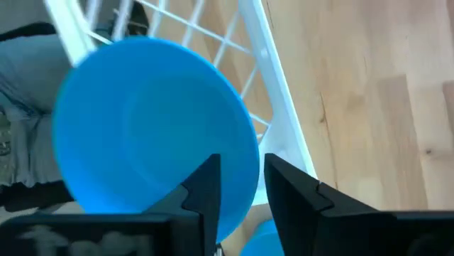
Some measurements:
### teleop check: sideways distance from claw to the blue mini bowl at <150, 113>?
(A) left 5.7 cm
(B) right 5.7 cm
A

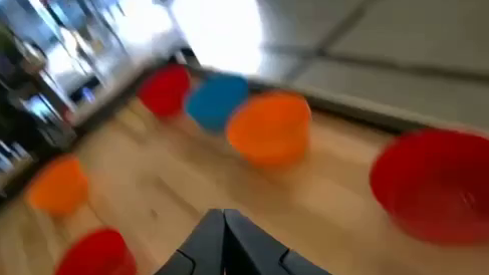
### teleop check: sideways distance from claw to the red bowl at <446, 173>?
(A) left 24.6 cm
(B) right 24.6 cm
B

